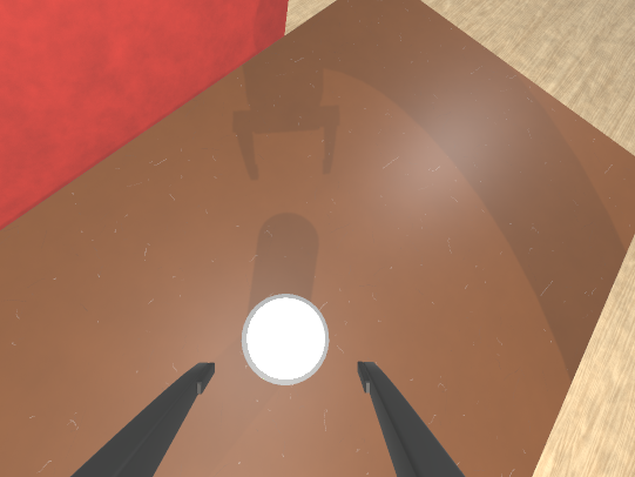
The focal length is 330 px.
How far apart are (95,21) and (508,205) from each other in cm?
66.5

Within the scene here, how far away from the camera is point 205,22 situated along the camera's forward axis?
0.645 meters

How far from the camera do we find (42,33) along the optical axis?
17.00 inches

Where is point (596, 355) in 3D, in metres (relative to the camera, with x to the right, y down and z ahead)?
(1.071, 0.449, 1.307)

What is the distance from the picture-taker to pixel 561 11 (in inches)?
82.82

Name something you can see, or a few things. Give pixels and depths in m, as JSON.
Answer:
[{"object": "can", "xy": [284, 340], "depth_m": 0.239}]

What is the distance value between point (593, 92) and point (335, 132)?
84.51 inches

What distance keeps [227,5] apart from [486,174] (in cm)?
59.5

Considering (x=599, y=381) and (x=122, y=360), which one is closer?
(x=122, y=360)

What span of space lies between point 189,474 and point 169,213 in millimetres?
268

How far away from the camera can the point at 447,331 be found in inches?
15.67

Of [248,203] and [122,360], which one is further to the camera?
[248,203]

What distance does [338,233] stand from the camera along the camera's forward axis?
16.32 inches

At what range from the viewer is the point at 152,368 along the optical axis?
320 mm

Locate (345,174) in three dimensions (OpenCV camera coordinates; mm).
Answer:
(37, -87, 448)

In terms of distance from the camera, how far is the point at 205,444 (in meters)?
0.307

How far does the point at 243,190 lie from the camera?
0.408m

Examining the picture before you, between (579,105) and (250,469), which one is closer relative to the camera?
(250,469)
